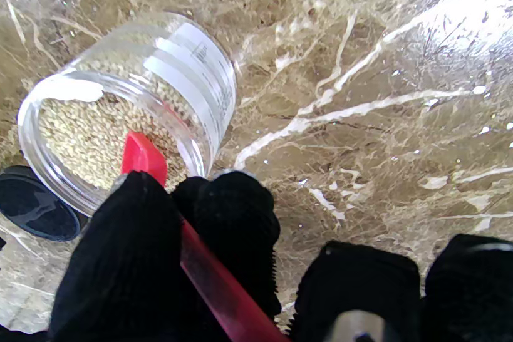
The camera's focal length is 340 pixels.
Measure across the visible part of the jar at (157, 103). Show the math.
Physical span ≈ 12.0 cm
Edge pixels: (44, 183), (226, 56)
Apparent span = √((226 − 44)² + (183 − 56)²) = 222 px
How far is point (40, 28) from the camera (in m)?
0.208
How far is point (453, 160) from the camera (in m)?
0.222
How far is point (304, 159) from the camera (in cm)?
24.1
